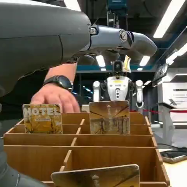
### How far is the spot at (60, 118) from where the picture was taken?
~22.4 centimetres.

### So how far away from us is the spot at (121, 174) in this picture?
~9.6 centimetres.

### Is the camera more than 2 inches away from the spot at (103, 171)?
Yep.

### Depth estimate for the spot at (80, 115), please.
~25.8 centimetres.

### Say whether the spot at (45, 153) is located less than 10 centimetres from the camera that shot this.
Nope.

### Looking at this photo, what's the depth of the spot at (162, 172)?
~13.9 centimetres.

